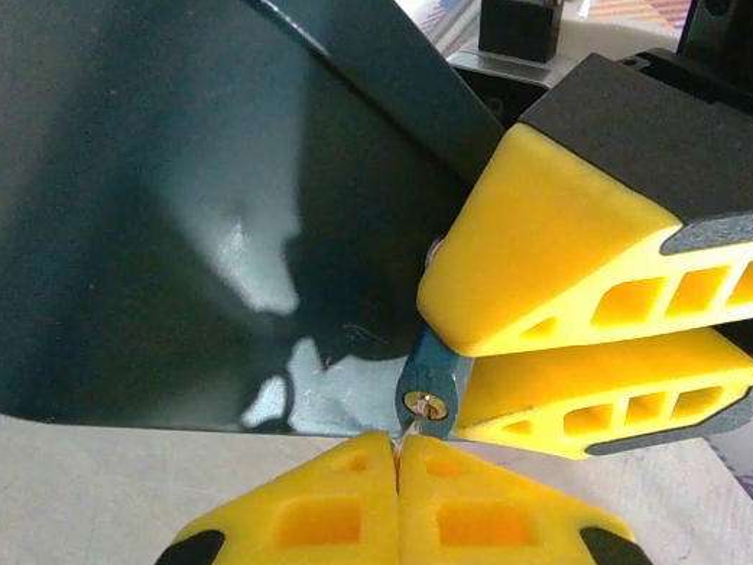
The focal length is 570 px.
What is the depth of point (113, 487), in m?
0.16
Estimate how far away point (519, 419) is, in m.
0.10
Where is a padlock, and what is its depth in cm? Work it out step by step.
Pixel: (428, 379)
Opposite edges: (400, 375), (462, 391)
Apparent size = √((462 − 400)² + (391 − 375)²) = 64 px
Actual size ≈ 1.1 cm
Depth = focal length × actual size ÷ apparent size = 570 × 1.1 ÷ 64 = 9.8 cm
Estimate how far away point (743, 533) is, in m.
0.47
